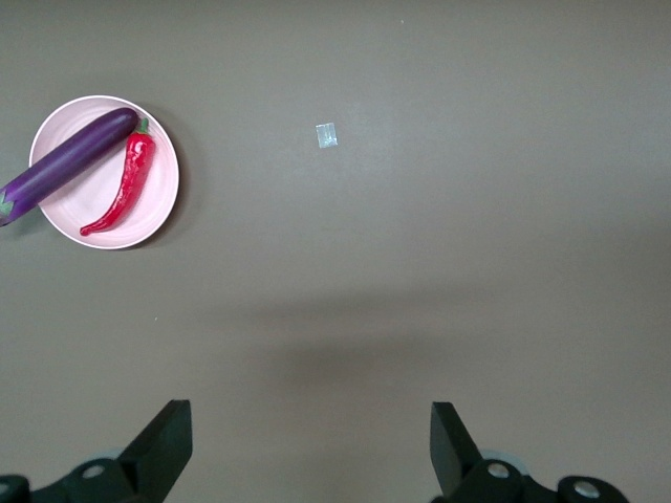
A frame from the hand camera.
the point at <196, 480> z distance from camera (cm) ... 60.2
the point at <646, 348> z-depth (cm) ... 55.8
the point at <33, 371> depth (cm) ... 58.9
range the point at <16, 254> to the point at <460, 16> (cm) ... 68.6
